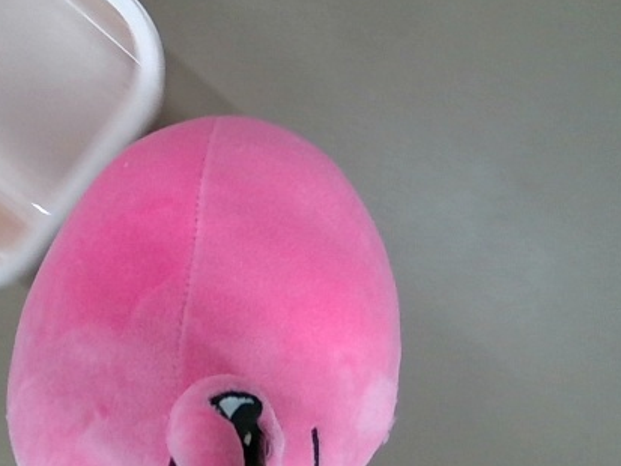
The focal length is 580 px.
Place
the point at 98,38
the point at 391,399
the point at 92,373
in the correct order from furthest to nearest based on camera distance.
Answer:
the point at 98,38
the point at 391,399
the point at 92,373

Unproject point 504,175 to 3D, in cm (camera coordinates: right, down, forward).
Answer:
(16.8, -5.0, 52.5)

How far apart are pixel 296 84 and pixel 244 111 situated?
5.1cm

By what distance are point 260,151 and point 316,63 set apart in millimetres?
318

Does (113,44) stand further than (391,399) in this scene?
Yes

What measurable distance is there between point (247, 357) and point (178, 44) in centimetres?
39.6

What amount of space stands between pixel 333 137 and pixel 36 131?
0.261 m

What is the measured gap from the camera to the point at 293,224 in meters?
0.198

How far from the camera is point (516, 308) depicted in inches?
21.24

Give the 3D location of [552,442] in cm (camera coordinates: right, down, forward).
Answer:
(22.6, 19.7, 55.6)

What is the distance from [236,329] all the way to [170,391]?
27mm

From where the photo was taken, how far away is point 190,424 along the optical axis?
0.141m

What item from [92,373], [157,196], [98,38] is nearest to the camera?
[92,373]

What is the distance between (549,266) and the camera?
536 millimetres

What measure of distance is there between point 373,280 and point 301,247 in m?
0.032

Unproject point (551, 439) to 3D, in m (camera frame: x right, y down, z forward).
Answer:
(0.224, 0.194, 0.556)

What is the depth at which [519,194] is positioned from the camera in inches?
20.76

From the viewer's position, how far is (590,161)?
52.5 centimetres

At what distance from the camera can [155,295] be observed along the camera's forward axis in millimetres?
173

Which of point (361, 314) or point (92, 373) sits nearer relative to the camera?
point (92, 373)

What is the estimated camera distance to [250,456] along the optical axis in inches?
5.52

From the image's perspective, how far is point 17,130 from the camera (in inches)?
19.53
